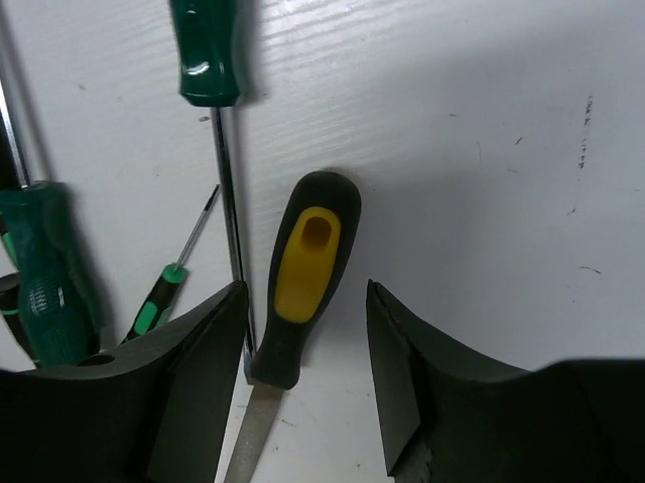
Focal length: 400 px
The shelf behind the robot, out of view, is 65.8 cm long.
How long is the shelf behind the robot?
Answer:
65.8 cm
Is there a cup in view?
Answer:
No, there is no cup in view.
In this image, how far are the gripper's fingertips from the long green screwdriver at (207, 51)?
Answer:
approximately 8.8 cm
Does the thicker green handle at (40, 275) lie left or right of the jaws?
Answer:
left
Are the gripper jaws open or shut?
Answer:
The gripper jaws are open.
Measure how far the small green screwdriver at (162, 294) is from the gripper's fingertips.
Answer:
approximately 7.9 cm
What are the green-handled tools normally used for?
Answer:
Turning screws
